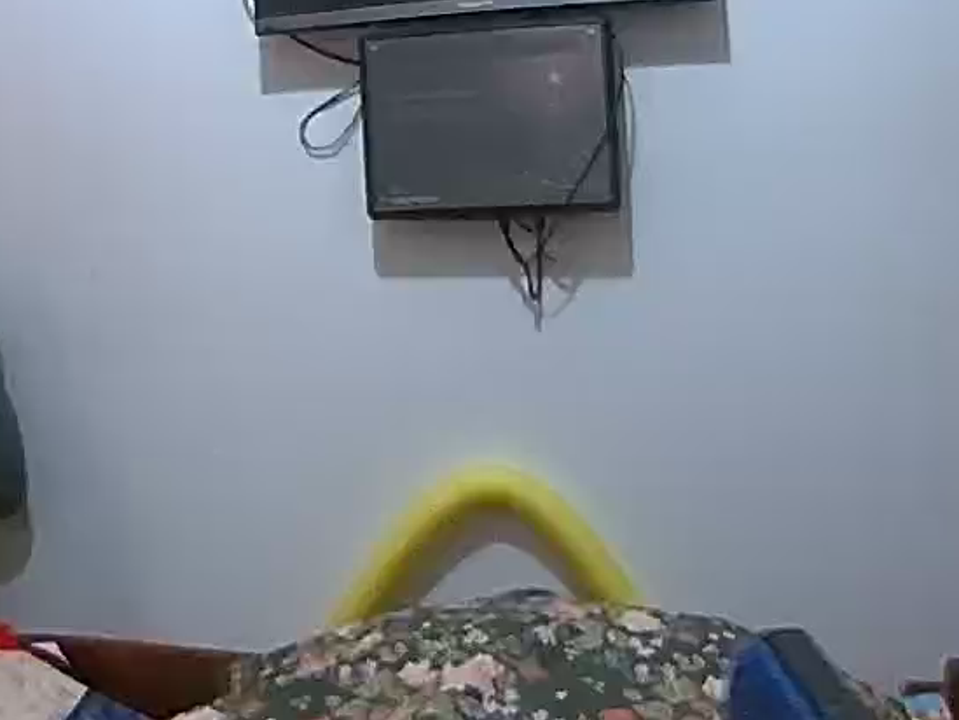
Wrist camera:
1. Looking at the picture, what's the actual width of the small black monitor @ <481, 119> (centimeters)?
38.9 centimeters
